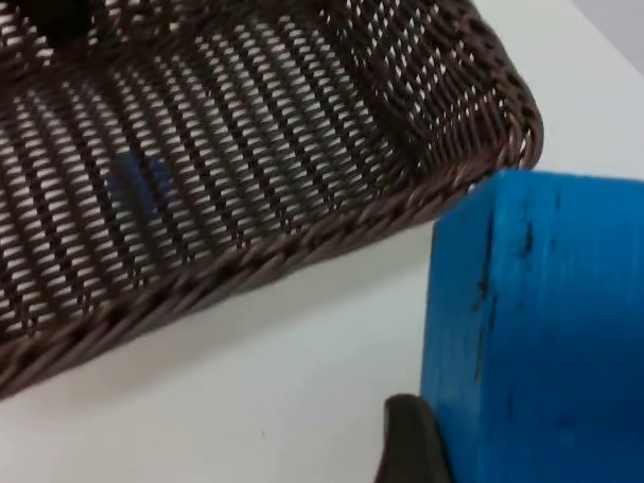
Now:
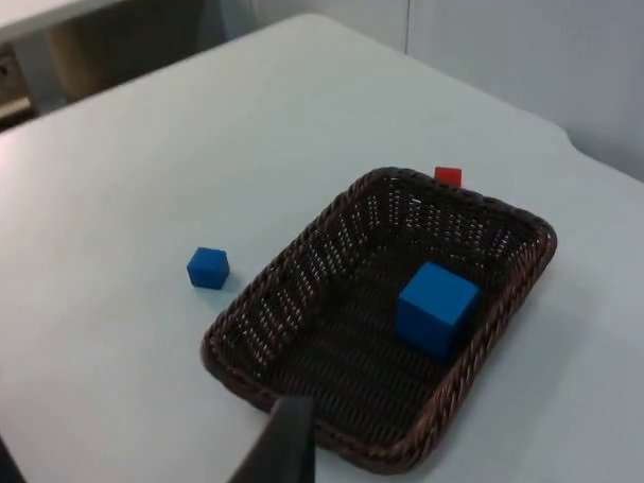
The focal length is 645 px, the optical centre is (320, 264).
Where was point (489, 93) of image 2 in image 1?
[586, 9]
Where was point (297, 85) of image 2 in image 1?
out of view
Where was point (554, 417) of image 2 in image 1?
out of view
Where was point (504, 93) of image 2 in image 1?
[605, 17]
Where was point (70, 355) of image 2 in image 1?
out of view
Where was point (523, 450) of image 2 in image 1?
out of view
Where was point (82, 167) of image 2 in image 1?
out of view
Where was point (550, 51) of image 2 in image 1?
out of view
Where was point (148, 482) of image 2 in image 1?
out of view
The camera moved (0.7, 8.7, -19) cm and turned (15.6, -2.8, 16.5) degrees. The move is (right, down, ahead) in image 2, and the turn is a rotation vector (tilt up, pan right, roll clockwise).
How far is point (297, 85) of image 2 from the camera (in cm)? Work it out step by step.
Same point in image 1: out of view, so can't triangulate
Depth by eye ≈ 89.6 cm
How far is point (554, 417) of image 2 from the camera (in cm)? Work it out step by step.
Same point in image 1: out of view, so can't triangulate
Depth by eye ≈ 50.5 cm
